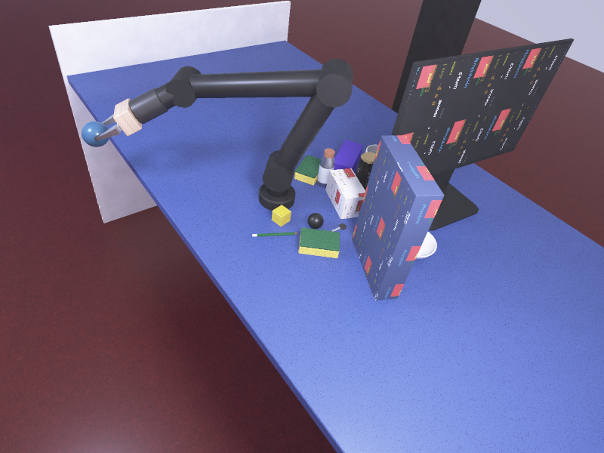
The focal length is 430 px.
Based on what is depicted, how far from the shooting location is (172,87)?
108.4 cm

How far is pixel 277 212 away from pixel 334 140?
46.7 centimetres

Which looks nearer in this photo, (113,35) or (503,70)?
(503,70)

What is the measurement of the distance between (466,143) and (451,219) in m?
0.217

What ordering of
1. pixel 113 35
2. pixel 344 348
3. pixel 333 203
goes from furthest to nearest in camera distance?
pixel 113 35 > pixel 333 203 > pixel 344 348

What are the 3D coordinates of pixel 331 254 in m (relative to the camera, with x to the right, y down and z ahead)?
(0.072, 0.068, 1.063)

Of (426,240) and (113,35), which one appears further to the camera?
(113,35)

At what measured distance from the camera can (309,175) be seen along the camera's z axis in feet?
4.121

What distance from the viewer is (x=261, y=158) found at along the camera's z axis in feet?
4.401

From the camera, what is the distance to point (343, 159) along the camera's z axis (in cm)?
130.2

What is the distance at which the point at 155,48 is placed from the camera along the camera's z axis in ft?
5.602

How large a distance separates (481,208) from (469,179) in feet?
0.477

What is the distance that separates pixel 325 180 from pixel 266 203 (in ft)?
0.669

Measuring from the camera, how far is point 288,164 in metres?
1.083

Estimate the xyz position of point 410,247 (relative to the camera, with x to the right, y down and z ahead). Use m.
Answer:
(0.221, 0.042, 0.876)

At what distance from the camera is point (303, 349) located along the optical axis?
0.881 m

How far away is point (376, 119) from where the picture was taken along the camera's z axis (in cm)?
160.9
